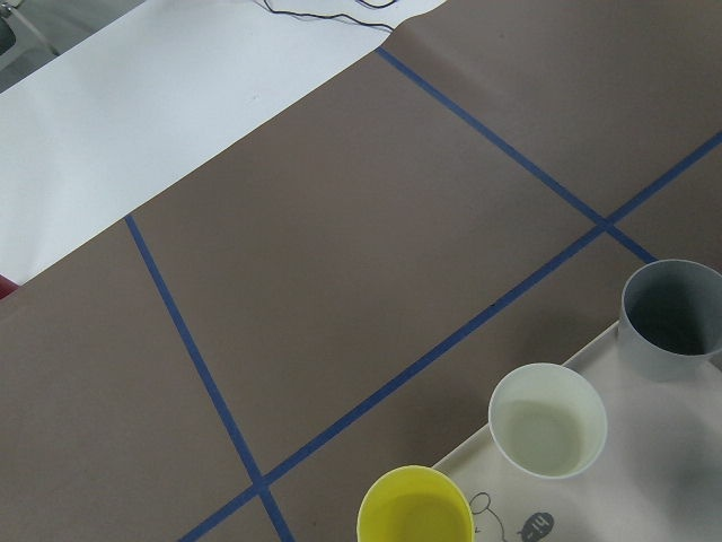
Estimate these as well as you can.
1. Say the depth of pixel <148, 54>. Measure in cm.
103.9 cm
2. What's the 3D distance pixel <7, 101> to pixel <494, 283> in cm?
110.8 cm
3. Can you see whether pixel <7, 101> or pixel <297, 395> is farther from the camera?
pixel <7, 101>
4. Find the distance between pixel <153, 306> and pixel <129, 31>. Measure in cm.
79.1 cm
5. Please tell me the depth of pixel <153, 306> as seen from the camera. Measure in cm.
59.2 cm
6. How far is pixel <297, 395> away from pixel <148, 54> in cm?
85.3 cm
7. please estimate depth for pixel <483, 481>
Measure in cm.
42.0 cm
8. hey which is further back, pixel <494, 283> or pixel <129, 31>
pixel <129, 31>
